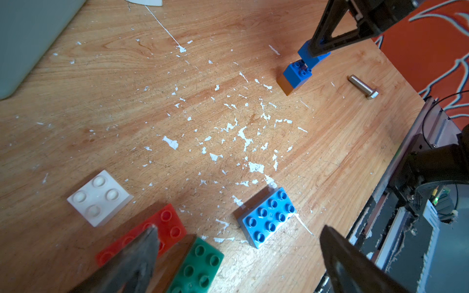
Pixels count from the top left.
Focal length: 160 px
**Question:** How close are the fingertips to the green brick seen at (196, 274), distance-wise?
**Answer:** 0.087m

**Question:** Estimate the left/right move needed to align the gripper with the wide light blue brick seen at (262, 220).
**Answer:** right: 0.028m

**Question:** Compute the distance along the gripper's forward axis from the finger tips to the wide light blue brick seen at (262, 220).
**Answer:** 0.062m

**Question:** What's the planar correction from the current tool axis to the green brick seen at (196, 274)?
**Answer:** left: 0.037m and down: 0.077m

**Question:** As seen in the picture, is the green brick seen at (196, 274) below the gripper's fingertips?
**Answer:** yes

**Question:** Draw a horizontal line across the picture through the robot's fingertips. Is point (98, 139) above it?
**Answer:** yes

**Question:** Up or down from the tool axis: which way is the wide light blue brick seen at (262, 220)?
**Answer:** down

